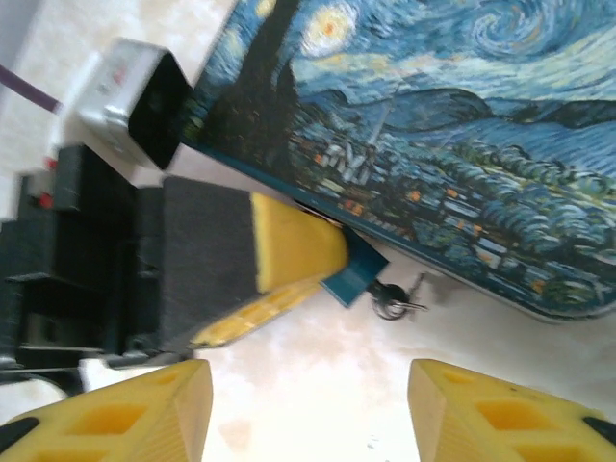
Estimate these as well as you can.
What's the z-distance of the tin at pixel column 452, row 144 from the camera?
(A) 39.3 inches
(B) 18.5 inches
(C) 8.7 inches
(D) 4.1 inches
(D)
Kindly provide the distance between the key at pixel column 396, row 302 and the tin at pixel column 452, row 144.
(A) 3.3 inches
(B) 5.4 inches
(A)
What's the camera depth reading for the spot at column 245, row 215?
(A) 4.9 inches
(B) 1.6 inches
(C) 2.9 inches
(A)
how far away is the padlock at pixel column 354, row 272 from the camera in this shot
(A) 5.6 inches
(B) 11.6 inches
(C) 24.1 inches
(A)
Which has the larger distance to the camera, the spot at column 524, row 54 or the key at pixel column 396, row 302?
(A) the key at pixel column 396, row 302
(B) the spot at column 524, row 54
(A)
